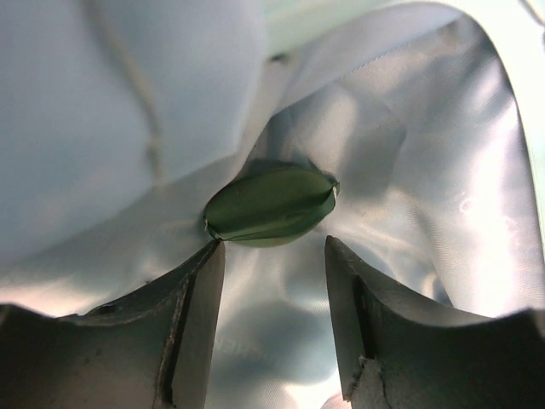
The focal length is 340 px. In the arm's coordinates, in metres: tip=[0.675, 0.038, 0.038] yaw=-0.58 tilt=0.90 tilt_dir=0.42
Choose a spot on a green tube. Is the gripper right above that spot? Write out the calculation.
Green tube: at (271, 205)
Going straight down, the gripper lands at: (273, 247)
Offset right in the picture ≈ -0.011 m
Offset up in the picture ≈ 0.022 m
Picture right, in the arm's axes = (cos(yaw), sin(yaw)) = (cos(-0.58), sin(-0.58)) = (0.836, -0.548)
Picture up, in the arm's axes = (-sin(yaw), cos(yaw)) = (0.548, 0.836)
Move = offset right · picture right + offset up · picture up = -0.011 · (0.836, -0.548) + 0.022 · (0.548, 0.836) = (0.003, 0.024) m
Goal = tip + move = (0.675, 0.038) + (0.003, 0.024) = (0.678, 0.062) m
Length of the move = √(0.003² + 0.024²) = 0.024 m
Lined up (within 0.02 m)? 0.024 ≥ 0.02, so no
